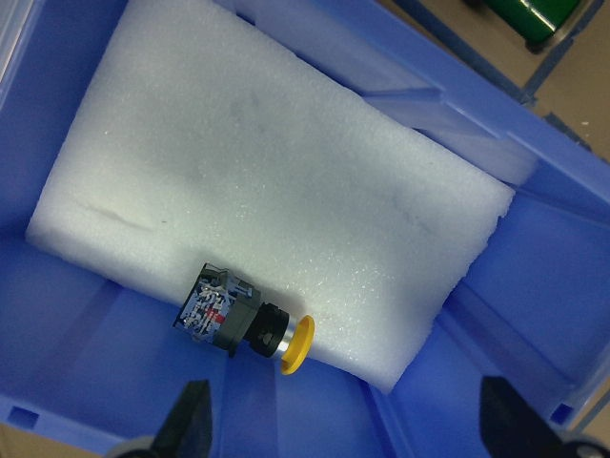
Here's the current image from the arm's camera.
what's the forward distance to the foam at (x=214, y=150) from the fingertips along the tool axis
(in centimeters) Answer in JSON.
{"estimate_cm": 10.7}

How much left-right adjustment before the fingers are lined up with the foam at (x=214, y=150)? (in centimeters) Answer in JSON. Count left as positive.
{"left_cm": 6.7}

